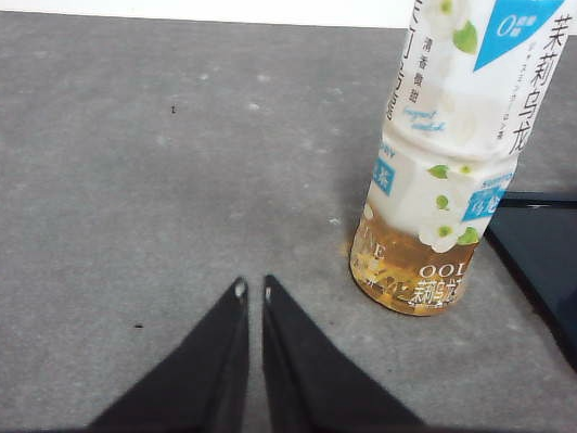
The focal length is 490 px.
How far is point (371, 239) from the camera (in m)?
0.26
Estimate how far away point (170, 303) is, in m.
0.27
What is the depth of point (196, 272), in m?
0.29
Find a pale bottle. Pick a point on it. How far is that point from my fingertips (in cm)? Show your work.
Where the fingertips would meet: at (260, 291), depth ≈ 12.3 cm
Pale bottle: at (463, 118), depth ≈ 19.2 cm
Ahead = object depth - fingertip depth = 19.2 - 12.3 = 6.9 cm
Right of the fingertips ≈ 7.9 cm
Down from the fingertips ≈ -5.1 cm
Straight-line distance = √(ahead² + right² + down²) = √(6.9² + 7.9² + (-5.1)²) = 11.7 cm
